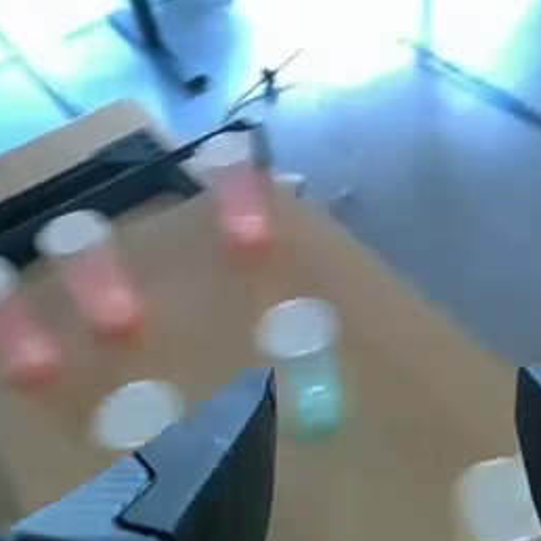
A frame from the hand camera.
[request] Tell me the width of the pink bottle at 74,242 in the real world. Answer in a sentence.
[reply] I'd say 2.9 centimetres.
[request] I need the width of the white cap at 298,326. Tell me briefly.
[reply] 3.0 centimetres, roughly.
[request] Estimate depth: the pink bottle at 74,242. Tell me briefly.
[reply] Maybe 29.3 centimetres.
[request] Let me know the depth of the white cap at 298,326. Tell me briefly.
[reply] 24.7 centimetres or so.
